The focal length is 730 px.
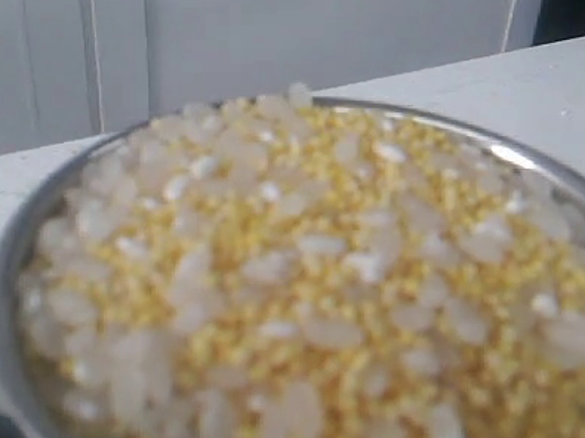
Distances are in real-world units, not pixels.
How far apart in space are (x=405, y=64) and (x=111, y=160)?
3.054ft

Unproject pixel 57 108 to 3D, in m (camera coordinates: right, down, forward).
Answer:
(-0.247, -0.116, 0.762)

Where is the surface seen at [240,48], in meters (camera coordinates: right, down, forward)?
(-0.061, -0.200, 0.838)

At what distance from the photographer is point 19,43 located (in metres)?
0.706

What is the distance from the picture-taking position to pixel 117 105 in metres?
0.799

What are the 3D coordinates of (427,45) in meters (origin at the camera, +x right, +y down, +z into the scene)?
(0.188, -0.241, 0.994)

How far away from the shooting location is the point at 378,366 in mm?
76

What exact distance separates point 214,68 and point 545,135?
543 millimetres

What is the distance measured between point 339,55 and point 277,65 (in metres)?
0.093

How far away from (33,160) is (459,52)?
33.06 inches

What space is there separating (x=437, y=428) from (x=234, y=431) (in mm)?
19

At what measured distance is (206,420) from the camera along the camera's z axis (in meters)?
0.071

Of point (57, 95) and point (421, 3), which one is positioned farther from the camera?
point (421, 3)

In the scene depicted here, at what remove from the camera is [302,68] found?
900 millimetres

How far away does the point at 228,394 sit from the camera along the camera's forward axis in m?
0.074

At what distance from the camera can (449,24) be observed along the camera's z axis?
0.998 m

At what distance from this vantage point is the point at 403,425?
7.2 cm

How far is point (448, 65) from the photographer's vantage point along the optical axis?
1.379 ft

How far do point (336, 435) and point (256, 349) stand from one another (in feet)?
0.039
